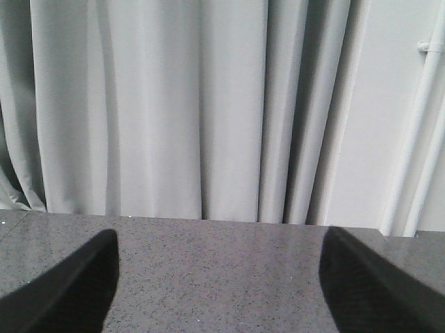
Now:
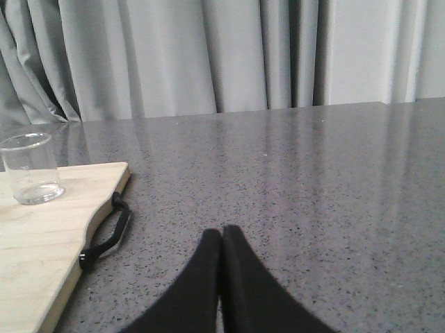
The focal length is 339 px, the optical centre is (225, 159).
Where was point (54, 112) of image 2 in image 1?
[16, 200]
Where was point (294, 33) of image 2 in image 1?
[295, 147]
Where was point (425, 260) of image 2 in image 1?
out of view
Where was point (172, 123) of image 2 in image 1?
[149, 236]
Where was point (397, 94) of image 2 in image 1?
[397, 225]
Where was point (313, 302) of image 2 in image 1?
out of view
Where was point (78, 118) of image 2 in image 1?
[44, 208]
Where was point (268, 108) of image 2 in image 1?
[258, 221]
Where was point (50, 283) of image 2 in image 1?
out of view
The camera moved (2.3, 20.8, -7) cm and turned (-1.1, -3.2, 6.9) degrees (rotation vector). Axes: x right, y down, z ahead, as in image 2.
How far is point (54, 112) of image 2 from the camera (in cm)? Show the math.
Match in image 1: (16, 200)
Lens distortion: small
With the camera's turn undone = (16, 200) rotated by (1.1, 3.2, -6.9) degrees = (48, 215)
Shift in y = 215 − 112 = 103 px
Pixels from centre = 215 − 159 = 56 px
Depth = (focal length × move down − pixels from centre × move ahead) ÷ shift = (339 × 20.8 − 56 × (-7)) ÷ 103 = (7051.2 − (-392)) ÷ 103 = 7443.2 ÷ 103 = 72.3 cm
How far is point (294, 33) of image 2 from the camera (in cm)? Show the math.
Match in image 1: (295, 147)
Lens distortion: small
With the camera's turn undone = (295, 147) rotated by (1.1, 3.2, -6.9) degrees = (313, 131)
Shift in y = 131 − 33 = 98 px
Pixels from centre = 131 − 159 = -28 px
Depth = (focal length × move down − pixels from centre × move ahead) ÷ shift = (339 × 20.8 − (-28) × (-7)) ÷ 98 = (7051.2 − 196) ÷ 98 = 6855.2 ÷ 98 = 70.0 cm
